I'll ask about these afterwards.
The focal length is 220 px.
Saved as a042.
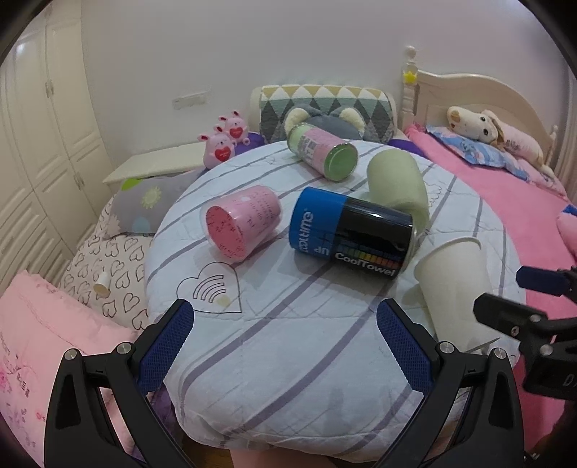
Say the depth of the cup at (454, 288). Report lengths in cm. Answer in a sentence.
Its depth is about 12.7 cm.
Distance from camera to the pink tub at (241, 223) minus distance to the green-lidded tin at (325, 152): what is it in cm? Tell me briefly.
-11.2 cm, approximately.
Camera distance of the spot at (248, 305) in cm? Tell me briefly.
About 18.3 cm.
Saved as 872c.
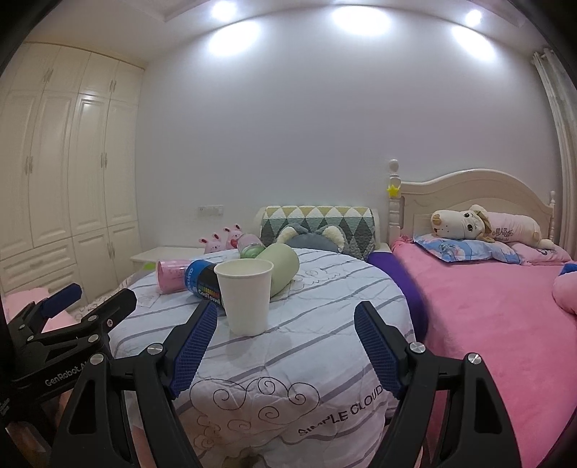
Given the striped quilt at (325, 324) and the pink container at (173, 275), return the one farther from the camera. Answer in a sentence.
The pink container is further away.
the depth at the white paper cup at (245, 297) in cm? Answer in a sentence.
The white paper cup at (245, 297) sits about 24.0 cm away.
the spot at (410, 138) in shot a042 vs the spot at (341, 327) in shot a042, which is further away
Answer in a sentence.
The spot at (410, 138) in shot a042 is more distant.
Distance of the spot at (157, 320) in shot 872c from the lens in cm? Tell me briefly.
27.5 cm from the camera.
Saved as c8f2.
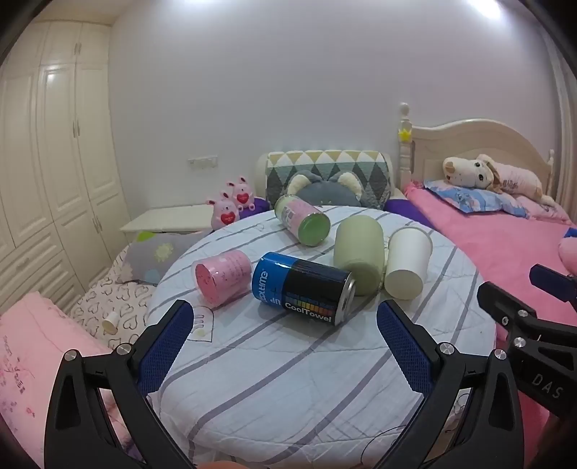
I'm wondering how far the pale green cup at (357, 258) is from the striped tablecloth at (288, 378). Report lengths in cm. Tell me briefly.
Close to 15.6 cm.
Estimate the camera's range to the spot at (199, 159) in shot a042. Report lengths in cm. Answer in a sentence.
I'd estimate 107.3 cm.
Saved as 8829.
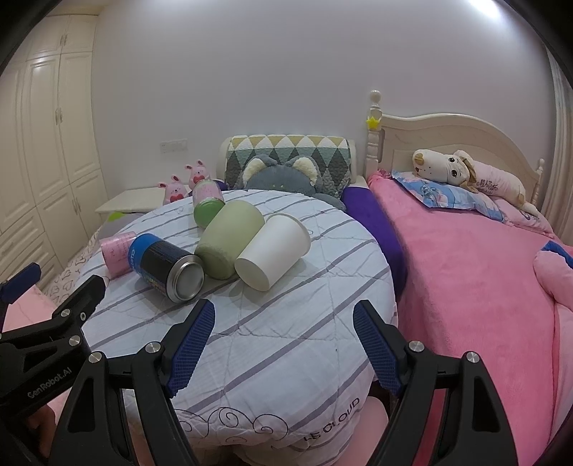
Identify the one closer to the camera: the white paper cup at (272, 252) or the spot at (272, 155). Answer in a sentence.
The white paper cup at (272, 252) sits closer.
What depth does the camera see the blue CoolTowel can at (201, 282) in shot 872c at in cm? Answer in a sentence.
The depth is 32.2 cm.
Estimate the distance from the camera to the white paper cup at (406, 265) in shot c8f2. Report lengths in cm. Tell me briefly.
Close to 23.4 cm.
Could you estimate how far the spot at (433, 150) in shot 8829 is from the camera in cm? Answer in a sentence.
Its depth is about 99.4 cm.
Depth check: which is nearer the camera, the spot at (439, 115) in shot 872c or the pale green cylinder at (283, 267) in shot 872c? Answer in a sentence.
It looks like the pale green cylinder at (283, 267) in shot 872c is nearer.
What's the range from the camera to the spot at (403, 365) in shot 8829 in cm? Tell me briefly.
6.2 cm, roughly.
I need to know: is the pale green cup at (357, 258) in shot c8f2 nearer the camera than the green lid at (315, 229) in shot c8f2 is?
yes
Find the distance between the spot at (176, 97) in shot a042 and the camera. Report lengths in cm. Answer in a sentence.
I'd say 106.6 cm.
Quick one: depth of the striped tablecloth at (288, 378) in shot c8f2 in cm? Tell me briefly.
Estimated at 17.7 cm.
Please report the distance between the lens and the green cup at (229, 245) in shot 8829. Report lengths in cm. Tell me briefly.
Close to 27.0 cm.
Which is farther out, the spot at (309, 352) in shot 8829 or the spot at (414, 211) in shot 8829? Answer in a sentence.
It's the spot at (414, 211) in shot 8829.
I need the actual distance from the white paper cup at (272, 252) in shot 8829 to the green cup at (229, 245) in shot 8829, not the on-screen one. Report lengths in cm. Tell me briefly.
Close to 5.9 cm.
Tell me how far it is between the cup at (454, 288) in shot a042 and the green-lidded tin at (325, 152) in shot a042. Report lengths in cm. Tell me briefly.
Somewhere around 24.5 cm.
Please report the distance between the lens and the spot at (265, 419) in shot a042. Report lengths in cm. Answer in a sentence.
I'd say 11.5 cm.
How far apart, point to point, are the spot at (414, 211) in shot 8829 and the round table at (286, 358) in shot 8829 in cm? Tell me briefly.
About 84.2 cm, straight-line.
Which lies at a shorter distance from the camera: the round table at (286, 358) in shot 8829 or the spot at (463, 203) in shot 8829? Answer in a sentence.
The round table at (286, 358) in shot 8829 is the nearer one.
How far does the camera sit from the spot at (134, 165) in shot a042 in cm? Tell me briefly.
118.0 cm.
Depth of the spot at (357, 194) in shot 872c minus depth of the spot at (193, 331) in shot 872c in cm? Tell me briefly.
119.9 cm behind.
